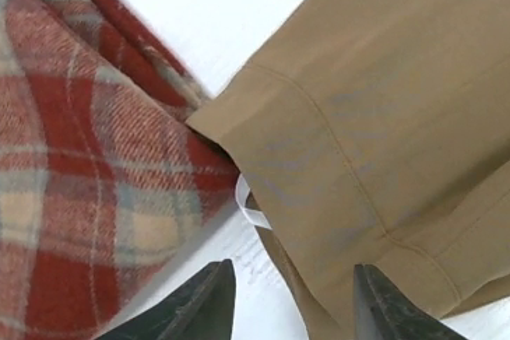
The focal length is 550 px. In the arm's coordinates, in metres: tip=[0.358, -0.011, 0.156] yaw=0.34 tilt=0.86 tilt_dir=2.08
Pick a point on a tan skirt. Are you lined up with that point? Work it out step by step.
Tan skirt: at (506, 104)
Spot straight below the gripper: (349, 236)
Error right in the picture ≈ 0.076 m
Error up in the picture ≈ 0.064 m
Picture right, in the arm's axes = (cos(yaw), sin(yaw)) = (cos(0.34), sin(0.34)) = (0.943, 0.333)
Picture up, in the arm's axes = (-sin(yaw), cos(yaw)) = (-0.333, 0.943)
Move = error right × picture right + error up × picture up = 0.076 × (0.943, 0.333) + 0.064 × (-0.333, 0.943) = (0.050, 0.086) m
Target = tip + move = (0.358, -0.011) + (0.050, 0.086) = (0.408, 0.075) m
Distance to move = √(0.050² + 0.086²) = 0.099 m
Lined up (within 0.02 m)? 0.099 ≥ 0.02, so no
